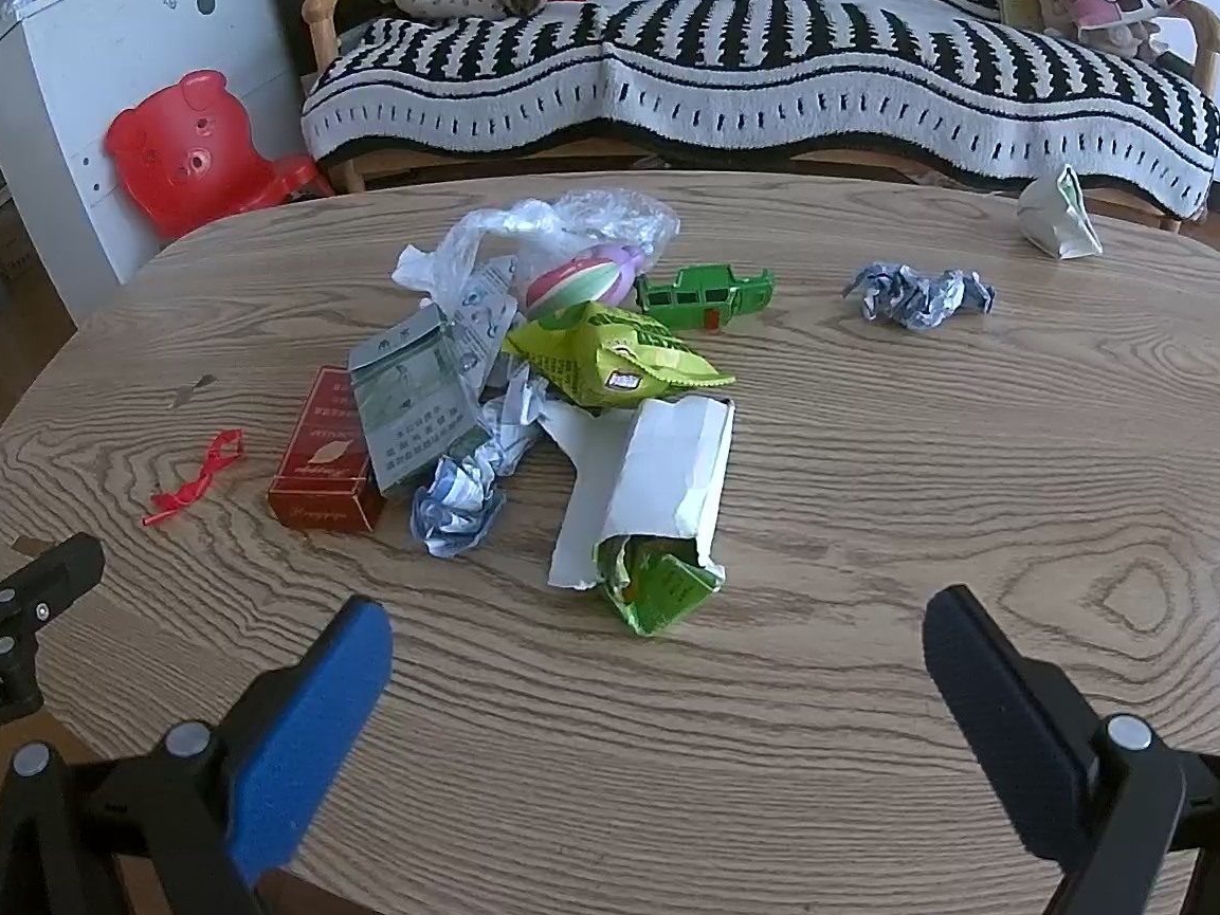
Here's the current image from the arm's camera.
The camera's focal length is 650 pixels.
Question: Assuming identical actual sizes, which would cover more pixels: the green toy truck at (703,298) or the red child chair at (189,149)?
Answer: The green toy truck.

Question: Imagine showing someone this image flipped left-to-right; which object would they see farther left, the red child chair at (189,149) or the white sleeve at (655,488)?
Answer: The white sleeve.

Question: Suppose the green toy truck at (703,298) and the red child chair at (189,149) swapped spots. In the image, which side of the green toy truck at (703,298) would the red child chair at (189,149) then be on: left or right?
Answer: Right.

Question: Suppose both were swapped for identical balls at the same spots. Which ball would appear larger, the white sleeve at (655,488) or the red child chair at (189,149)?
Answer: The white sleeve.

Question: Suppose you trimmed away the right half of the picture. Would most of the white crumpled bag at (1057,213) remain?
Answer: No.

